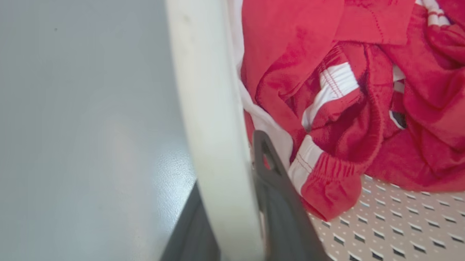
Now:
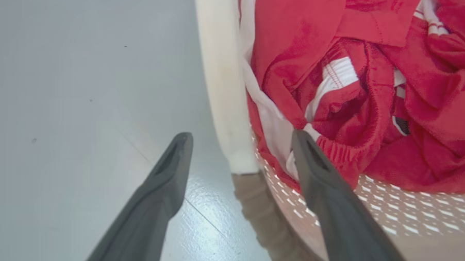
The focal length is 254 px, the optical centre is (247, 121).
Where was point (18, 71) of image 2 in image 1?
[29, 5]
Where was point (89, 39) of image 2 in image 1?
out of view
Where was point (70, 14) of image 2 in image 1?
out of view
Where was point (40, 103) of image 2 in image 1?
[45, 22]
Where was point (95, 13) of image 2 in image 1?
out of view
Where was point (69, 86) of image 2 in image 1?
[60, 10]
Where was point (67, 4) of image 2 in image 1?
out of view
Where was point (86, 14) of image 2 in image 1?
out of view
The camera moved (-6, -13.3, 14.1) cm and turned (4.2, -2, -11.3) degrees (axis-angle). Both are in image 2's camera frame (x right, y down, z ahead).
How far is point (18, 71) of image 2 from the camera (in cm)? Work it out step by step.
In image 1: (29, 5)
Lens distortion: too large to triangulate
Estimated depth ≈ 17.9 cm
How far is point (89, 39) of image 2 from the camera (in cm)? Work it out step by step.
In image 1: out of view, so can't triangulate
Estimated depth ≈ 19.0 cm
